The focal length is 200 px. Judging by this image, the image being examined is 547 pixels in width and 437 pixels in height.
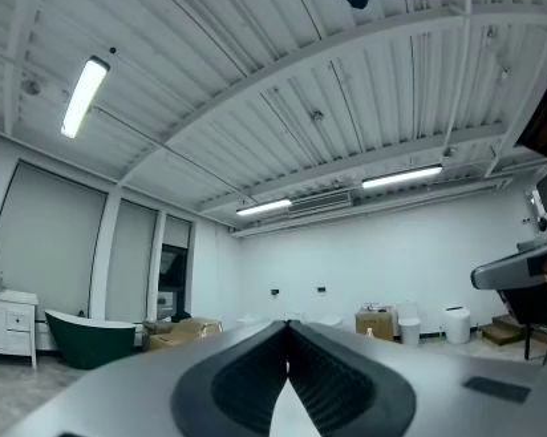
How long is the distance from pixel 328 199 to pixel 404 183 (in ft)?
5.03

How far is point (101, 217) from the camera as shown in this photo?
2794mm

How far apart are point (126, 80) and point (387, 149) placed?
3145 millimetres

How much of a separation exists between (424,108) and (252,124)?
2.00 metres

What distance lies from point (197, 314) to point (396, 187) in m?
4.82

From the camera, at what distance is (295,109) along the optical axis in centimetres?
201.0

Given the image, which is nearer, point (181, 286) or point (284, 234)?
point (181, 286)

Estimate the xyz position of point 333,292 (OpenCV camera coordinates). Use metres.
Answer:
(1.224, 1.516, 3.800)

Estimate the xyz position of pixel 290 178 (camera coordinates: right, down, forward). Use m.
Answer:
(0.265, -0.643, 3.174)

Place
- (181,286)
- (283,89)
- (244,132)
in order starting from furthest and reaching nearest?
1. (181,286)
2. (244,132)
3. (283,89)

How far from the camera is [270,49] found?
1.39 m

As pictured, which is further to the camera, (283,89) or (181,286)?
(181,286)

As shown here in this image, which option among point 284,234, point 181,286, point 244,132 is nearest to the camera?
point 244,132

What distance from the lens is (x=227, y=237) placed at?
507.5 centimetres

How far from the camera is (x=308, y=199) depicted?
3745 millimetres

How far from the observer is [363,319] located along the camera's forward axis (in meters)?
2.78

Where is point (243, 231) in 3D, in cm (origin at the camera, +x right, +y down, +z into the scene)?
(-75.3, 33.3, 499.9)

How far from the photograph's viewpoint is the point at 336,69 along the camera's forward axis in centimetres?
154.7

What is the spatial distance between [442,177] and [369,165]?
6.071 ft

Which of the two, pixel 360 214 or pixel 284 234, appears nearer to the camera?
pixel 360 214

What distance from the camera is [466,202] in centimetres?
287.2

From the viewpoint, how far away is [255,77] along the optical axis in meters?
1.54

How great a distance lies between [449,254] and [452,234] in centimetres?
38.0
